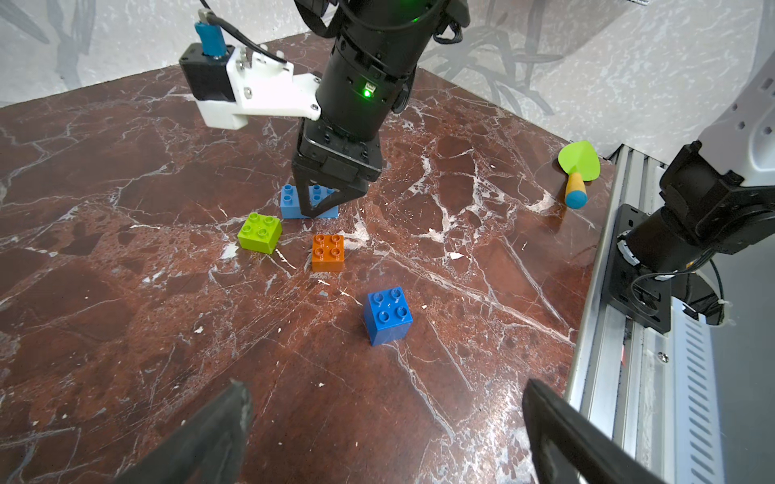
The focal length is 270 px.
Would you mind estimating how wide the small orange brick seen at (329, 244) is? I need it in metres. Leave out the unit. 0.031
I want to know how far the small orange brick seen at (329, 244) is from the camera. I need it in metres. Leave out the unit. 0.282
